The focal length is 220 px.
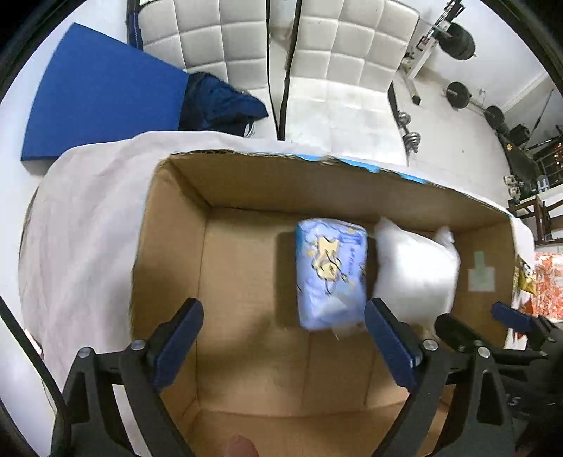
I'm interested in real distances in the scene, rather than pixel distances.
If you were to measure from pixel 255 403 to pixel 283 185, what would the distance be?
0.236m

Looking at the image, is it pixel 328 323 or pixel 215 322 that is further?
pixel 215 322

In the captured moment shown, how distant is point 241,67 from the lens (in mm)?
535

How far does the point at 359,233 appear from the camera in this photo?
0.668ft

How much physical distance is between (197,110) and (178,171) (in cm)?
51.5

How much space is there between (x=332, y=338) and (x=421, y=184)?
0.179 metres

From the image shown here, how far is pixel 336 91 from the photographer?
651mm

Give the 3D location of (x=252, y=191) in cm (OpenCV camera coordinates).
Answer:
(-2.5, -4.0, 17.8)

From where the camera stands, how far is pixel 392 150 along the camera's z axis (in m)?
0.619

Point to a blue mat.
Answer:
[99, 105]

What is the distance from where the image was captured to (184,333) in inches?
3.47

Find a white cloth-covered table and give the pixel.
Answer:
(88, 211)

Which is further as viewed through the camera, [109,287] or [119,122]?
[119,122]

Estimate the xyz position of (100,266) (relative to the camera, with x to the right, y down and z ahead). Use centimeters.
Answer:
(-22.7, 3.5, 19.8)

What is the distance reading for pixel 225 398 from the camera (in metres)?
0.195

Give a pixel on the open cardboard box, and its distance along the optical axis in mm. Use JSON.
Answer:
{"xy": [176, 246], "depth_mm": 160}

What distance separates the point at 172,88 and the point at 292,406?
2.413 ft

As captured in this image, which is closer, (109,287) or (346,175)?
(346,175)

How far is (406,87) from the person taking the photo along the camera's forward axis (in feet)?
4.186

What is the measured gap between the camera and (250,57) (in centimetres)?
49.8

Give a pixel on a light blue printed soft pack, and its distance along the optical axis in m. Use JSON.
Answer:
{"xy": [331, 274], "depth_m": 0.188}
